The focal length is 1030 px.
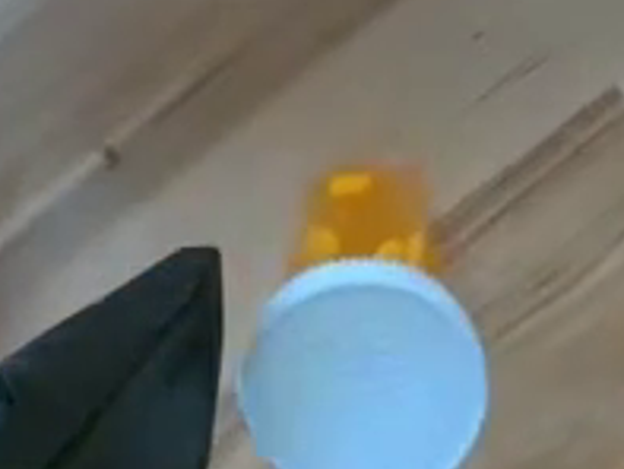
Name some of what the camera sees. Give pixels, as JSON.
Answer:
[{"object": "orange medicine bottle", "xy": [362, 375]}]

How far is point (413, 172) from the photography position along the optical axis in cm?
16.9

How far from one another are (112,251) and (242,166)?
0.087 ft

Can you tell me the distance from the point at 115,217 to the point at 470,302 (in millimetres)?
61

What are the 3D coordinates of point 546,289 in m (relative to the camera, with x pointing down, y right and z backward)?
(0.009, 0.040, -0.174)

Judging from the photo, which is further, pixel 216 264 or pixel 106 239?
pixel 106 239

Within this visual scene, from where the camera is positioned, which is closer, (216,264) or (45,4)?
(216,264)

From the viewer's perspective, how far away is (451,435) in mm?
112

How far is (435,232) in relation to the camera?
0.17 meters

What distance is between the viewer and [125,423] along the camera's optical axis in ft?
0.24

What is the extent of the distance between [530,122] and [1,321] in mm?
95

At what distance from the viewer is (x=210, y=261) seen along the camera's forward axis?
103 mm

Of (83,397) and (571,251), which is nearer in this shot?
(83,397)

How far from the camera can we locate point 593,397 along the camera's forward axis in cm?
18.0

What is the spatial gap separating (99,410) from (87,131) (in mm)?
105

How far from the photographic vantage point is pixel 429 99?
166mm

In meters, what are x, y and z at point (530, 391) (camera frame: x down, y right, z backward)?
(0.027, 0.038, -0.180)

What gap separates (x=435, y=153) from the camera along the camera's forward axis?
168 millimetres
